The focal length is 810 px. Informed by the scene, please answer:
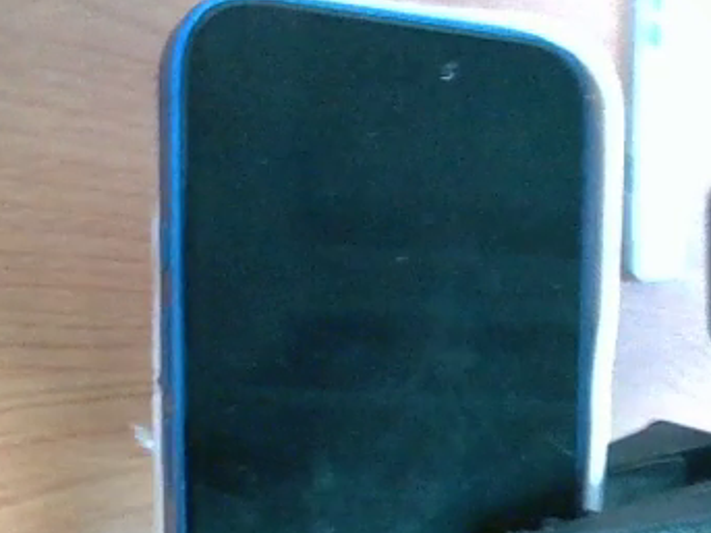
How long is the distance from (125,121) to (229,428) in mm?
82

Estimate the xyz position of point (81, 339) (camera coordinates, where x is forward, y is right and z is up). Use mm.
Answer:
(159, -55, -14)

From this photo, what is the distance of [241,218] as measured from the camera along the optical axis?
11.2 centimetres

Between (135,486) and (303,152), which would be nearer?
(303,152)

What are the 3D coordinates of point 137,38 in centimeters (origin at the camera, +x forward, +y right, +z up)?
(17.1, -4.5, 4.7)

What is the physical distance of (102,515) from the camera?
0.162 m

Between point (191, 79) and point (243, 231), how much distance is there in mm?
21

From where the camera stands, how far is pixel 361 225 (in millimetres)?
117

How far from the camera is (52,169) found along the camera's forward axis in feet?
0.506

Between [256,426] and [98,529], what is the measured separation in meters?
0.070

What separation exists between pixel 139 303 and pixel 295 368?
6.9 centimetres

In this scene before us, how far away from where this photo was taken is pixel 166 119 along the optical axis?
0.110m

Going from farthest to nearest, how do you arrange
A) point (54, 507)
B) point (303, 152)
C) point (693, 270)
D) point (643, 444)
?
1. point (693, 270)
2. point (643, 444)
3. point (54, 507)
4. point (303, 152)

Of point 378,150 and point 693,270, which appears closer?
point 378,150

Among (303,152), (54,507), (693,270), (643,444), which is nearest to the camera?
(303,152)

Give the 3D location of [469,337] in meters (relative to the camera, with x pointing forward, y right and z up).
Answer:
(0.124, 0.017, -0.011)

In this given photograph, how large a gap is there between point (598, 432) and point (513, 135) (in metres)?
0.050

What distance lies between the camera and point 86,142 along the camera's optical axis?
0.160m

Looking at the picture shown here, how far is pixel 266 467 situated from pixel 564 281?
0.180 feet

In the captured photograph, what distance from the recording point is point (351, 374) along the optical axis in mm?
117

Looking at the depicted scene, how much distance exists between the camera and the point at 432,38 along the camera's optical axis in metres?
0.122

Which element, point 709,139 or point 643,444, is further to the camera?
point 709,139

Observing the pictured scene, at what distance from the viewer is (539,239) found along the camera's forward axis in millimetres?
128
